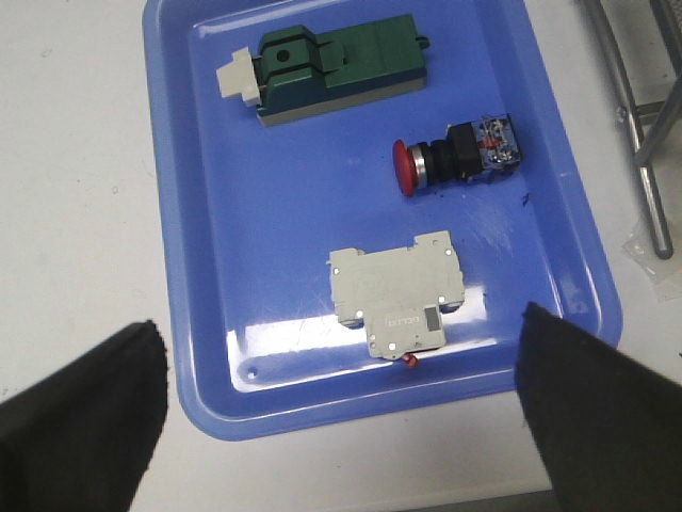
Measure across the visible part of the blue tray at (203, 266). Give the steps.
True span ≈ 26.4 cm
Opposite edges: (162, 223), (581, 183)
Span in the image = sqrt((581 - 162)^2 + (223 - 183)^2) = 421 px
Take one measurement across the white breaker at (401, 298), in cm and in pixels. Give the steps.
True span ≈ 7.6 cm
Opposite edges: (334, 311), (463, 287)
Span in the image = sqrt((463 - 334)^2 + (311 - 287)^2) = 131 px
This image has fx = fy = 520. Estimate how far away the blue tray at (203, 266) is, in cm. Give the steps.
Distance from the camera = focal length * true span / span in the image = 520 * 26.4 / 421 = 32.6 cm
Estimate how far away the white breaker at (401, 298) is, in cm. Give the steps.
Distance from the camera = focal length * true span / span in the image = 520 * 7.6 / 131 = 30.2 cm
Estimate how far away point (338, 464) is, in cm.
32.2
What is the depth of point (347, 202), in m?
0.36
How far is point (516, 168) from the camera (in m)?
0.34
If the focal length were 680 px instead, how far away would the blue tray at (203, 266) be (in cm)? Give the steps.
Distance from the camera = focal length * true span / span in the image = 680 * 26.4 / 421 = 42.6 cm
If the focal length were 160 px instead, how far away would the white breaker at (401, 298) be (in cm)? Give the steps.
Distance from the camera = focal length * true span / span in the image = 160 * 7.6 / 131 = 9.3 cm
